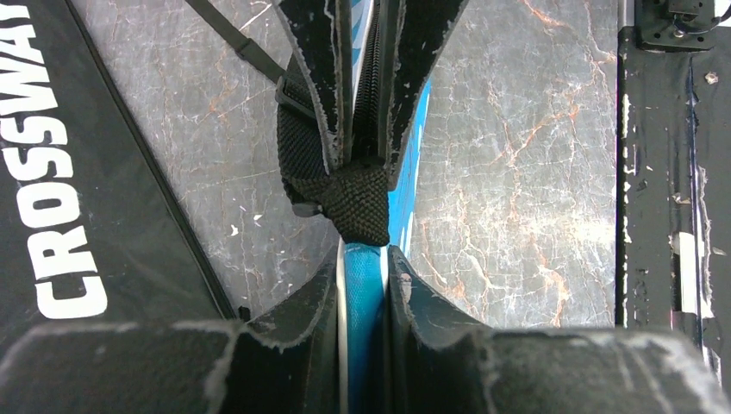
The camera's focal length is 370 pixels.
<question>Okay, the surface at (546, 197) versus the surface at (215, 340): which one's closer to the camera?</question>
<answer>the surface at (215, 340)</answer>
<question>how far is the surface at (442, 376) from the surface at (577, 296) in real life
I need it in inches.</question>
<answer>13.1 inches</answer>
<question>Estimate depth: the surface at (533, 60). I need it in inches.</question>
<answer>14.8 inches</answer>
